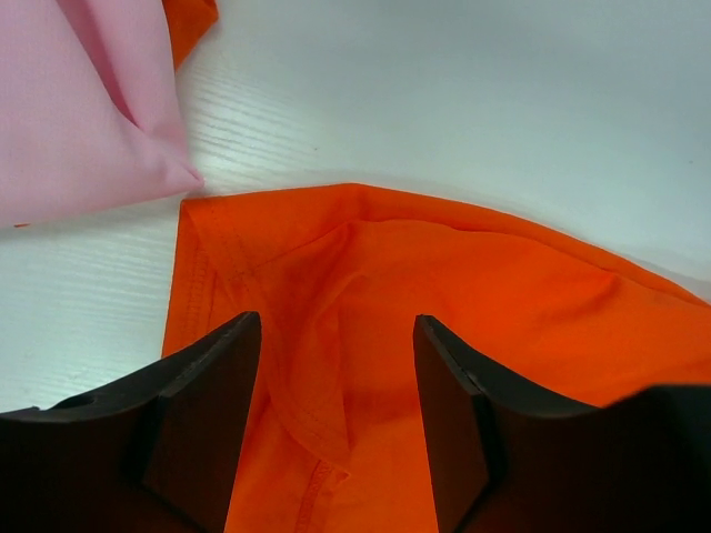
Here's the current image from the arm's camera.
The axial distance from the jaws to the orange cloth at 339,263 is 0.06 meters.
